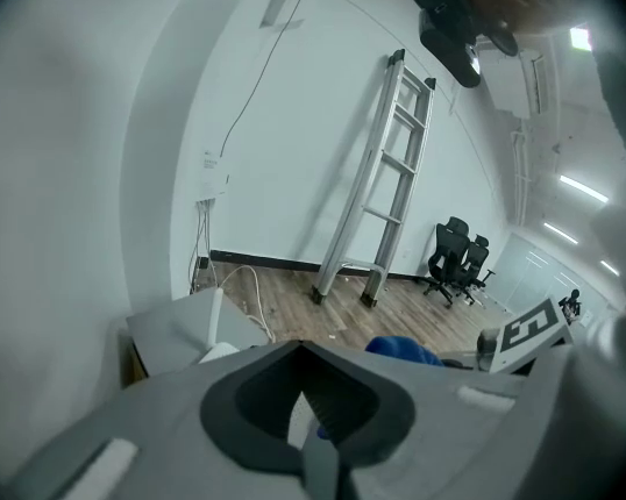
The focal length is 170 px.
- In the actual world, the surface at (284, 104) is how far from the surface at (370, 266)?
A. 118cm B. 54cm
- A
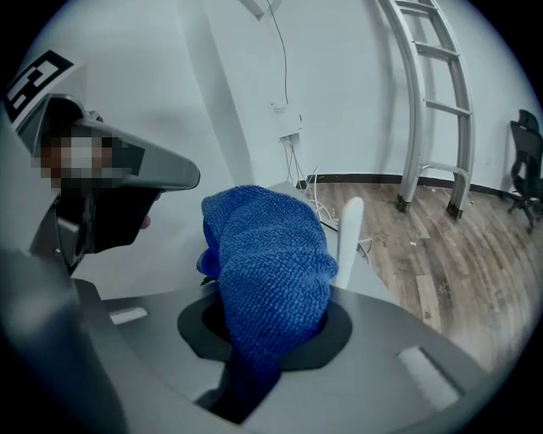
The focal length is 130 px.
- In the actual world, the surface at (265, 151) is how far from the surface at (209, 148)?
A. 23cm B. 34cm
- A
